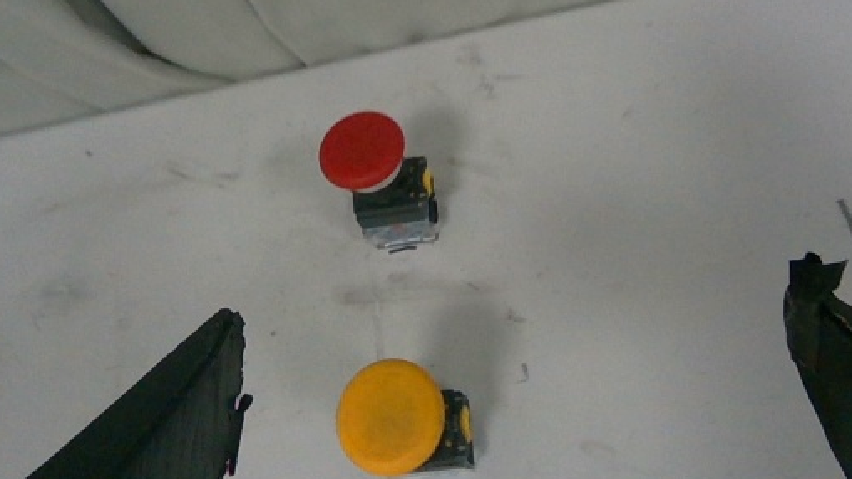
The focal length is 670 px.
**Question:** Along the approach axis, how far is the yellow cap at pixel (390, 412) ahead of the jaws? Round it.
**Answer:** The gripper's remaining advance to be level with the yellow cap at pixel (390, 412) is 8 centimeters.

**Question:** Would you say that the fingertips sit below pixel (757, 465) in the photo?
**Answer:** No.

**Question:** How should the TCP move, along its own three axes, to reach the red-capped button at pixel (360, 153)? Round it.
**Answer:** Using the gripper's own axes, the move from the fingertips to the red-capped button at pixel (360, 153) is 4 centimeters to the left, 7 centimeters down and 17 centimeters forward.

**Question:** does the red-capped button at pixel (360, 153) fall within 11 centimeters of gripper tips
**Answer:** no

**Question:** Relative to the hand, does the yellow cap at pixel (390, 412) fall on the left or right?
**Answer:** From the hand's current position, the yellow cap at pixel (390, 412) is to the left.

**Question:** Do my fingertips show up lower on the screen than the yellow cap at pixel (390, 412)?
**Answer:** No.

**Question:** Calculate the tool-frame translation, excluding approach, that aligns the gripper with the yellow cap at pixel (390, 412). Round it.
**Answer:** The sideways and vertical offset from the gripper's axis to the yellow cap at pixel (390, 412) is 2 centimeters to the left and 12 centimeters down.

